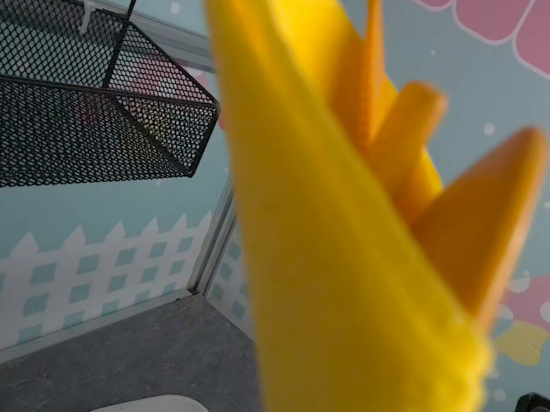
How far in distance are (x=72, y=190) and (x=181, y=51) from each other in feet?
0.713

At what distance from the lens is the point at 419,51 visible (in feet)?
2.162

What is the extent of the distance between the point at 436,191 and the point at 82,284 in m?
0.736

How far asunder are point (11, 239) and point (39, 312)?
0.135 metres

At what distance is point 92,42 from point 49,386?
15.79 inches

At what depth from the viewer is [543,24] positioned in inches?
21.65

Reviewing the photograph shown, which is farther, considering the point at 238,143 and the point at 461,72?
the point at 461,72

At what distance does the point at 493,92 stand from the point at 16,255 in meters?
0.670

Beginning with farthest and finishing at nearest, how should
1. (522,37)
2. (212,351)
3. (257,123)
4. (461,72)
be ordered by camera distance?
(212,351) > (461,72) > (522,37) > (257,123)

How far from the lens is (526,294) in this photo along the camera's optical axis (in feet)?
1.921

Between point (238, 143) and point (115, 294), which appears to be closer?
point (238, 143)

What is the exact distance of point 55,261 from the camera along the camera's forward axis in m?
0.674

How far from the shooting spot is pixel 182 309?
84.2cm

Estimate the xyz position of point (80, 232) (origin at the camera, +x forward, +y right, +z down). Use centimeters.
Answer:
(68.1, -25.4, 3.9)

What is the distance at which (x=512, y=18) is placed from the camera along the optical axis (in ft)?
1.883

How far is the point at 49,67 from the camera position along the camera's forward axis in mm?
507

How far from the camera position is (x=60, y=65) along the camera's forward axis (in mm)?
512

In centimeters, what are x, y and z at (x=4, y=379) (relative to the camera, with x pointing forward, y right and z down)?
(61.7, -31.8, 20.4)

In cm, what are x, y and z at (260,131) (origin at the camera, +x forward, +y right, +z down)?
(5.8, -0.1, -0.9)

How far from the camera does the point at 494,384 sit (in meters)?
0.623

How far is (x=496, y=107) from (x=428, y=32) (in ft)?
0.509

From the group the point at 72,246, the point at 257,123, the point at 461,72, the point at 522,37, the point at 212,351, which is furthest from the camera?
the point at 212,351

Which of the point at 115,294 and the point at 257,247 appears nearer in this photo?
the point at 257,247
